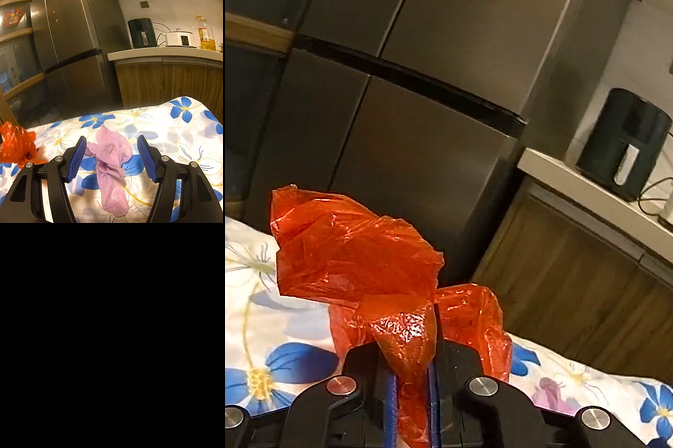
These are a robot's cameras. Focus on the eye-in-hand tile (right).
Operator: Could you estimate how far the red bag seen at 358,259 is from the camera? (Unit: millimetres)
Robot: 112
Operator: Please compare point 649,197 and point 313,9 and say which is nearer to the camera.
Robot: point 313,9
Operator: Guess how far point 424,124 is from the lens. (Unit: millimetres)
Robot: 730
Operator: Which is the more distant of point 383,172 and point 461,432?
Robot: point 383,172
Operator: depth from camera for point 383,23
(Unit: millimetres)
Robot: 744
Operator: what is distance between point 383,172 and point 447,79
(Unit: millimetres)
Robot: 246
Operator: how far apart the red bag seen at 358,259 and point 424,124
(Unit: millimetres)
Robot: 656
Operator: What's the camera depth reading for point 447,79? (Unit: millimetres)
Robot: 696
